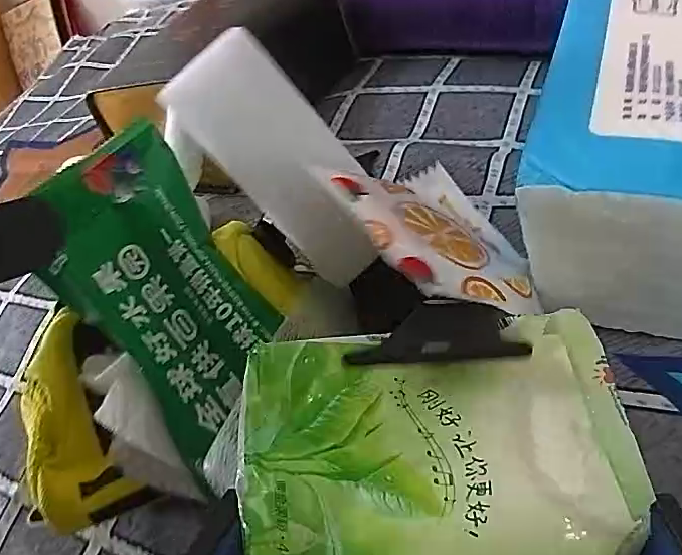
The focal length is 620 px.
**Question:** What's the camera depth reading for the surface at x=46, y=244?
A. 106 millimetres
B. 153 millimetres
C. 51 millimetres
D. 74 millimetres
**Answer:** B

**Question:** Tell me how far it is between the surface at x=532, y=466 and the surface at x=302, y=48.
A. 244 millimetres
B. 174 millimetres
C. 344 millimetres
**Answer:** A

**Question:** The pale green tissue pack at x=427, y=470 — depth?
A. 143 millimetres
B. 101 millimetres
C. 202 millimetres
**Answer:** B

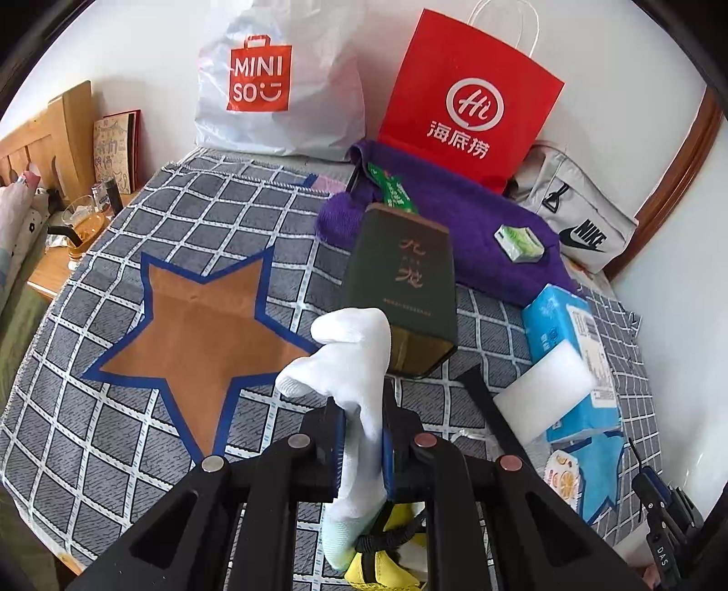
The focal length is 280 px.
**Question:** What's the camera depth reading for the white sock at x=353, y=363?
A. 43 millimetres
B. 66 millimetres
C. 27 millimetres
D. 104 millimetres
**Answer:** D

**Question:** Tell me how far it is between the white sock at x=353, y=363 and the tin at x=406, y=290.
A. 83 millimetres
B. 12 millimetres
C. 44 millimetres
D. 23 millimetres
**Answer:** A

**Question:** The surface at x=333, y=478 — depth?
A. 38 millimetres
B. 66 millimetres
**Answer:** B

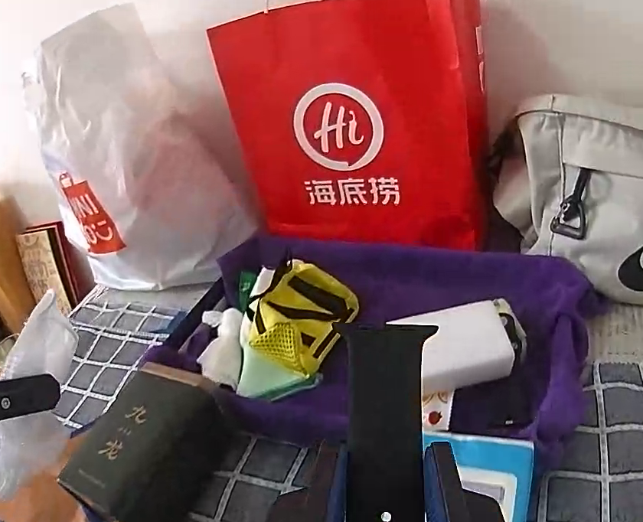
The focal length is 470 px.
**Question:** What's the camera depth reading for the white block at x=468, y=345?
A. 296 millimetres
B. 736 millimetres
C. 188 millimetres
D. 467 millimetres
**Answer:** A

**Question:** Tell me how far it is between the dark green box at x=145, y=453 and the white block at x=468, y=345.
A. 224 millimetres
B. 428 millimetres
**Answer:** A

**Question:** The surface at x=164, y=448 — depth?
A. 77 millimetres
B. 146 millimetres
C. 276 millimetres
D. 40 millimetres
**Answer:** C

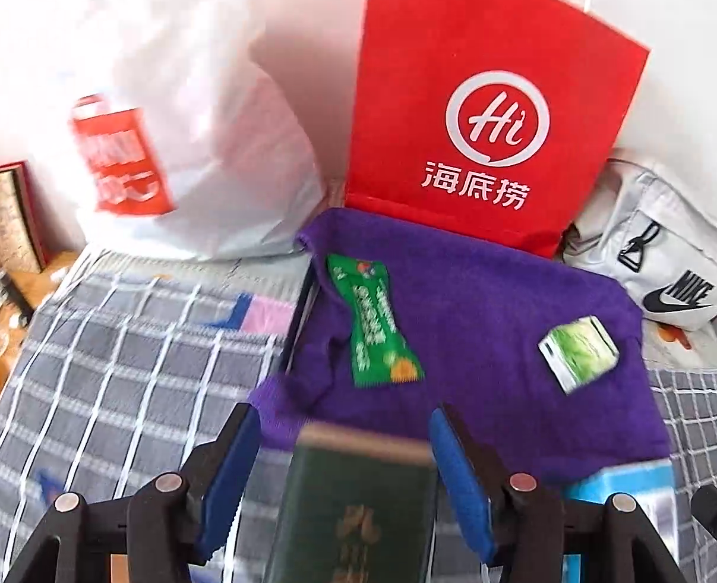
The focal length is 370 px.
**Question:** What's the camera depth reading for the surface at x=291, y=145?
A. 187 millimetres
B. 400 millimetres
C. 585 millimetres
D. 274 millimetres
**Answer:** D

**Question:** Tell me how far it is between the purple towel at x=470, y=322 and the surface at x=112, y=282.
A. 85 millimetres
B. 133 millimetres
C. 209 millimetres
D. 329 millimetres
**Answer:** D

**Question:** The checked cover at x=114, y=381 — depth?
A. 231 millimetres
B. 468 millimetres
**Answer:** A

